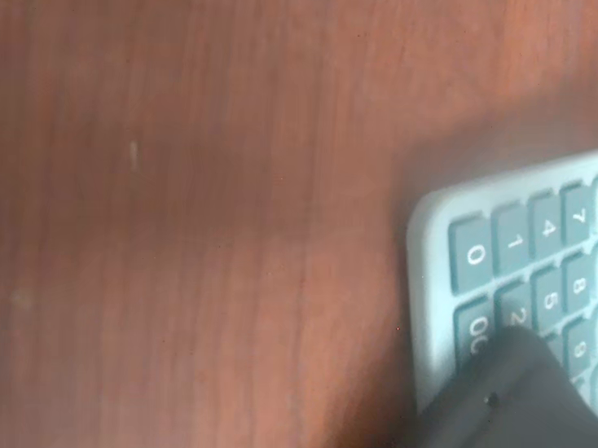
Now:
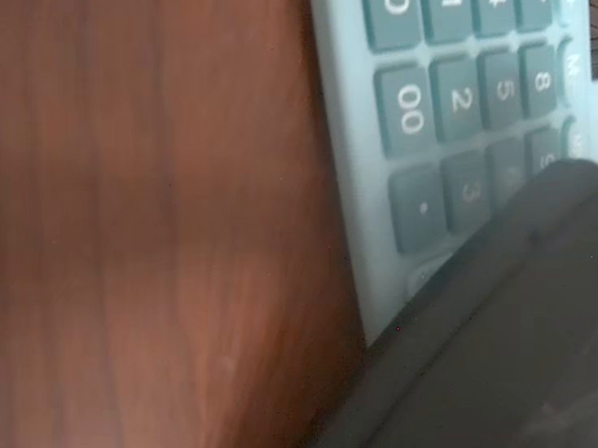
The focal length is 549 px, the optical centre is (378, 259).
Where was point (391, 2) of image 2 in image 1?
[472, 256]
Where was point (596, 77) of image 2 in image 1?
out of view
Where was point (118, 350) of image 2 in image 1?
out of view
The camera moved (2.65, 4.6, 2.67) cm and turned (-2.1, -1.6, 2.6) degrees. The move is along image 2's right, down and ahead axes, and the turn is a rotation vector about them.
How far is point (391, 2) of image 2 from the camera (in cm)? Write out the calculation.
In image 1: (472, 256)
Lens distortion: small, but non-square pixels can throw off triangulation
Depth ≈ 12.2 cm
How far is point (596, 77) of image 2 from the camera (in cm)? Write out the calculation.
In image 1: out of view, so can't triangulate
Depth ≈ 17.0 cm
